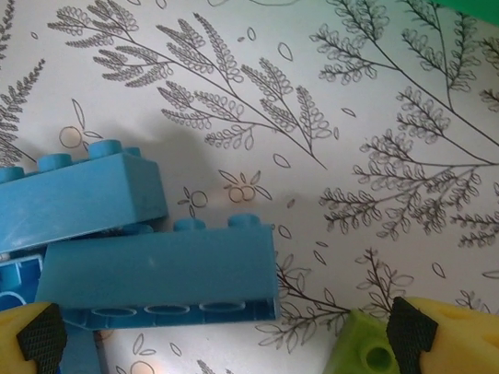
If a printed copy of the photo were rotated by 180 degrees twice, where would the lime brick at (362, 369) be, left or right? Answer: right
To set a cup at the far right of the pair in the image, next to which object should it go, the lime brick at (362, 369) or the blue brick at (159, 268)? Answer: the lime brick
If the picture were mirrored top-to-bottom, would the blue brick at (159, 268) then sit nearer the bottom edge than the lime brick at (362, 369)? Answer: yes
